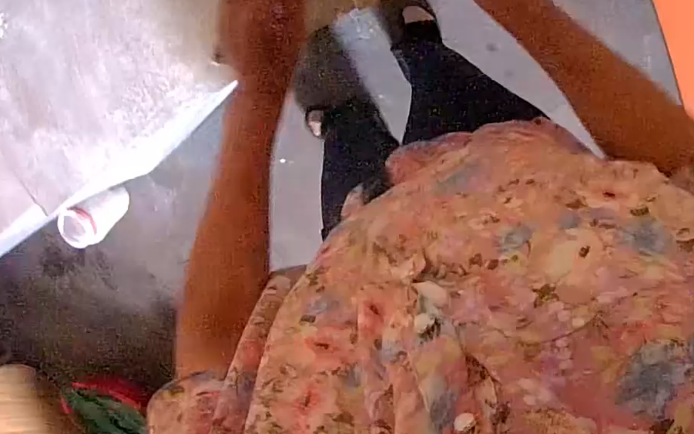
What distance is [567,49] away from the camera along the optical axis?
12.62 inches

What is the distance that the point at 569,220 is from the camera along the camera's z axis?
246mm

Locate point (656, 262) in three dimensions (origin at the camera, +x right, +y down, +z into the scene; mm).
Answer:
(149, 27, 195)

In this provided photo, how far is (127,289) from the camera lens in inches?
73.94

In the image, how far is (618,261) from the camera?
20.5cm

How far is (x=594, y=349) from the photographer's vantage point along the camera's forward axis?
7.23 inches

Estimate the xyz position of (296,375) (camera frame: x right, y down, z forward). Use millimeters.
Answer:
(-29, 89, 255)

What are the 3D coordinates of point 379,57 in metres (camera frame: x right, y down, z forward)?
(0.090, -0.451, 1.290)

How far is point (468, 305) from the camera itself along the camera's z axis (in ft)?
0.73

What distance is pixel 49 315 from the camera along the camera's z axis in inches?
80.95

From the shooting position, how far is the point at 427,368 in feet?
0.65

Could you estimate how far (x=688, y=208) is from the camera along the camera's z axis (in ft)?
0.70
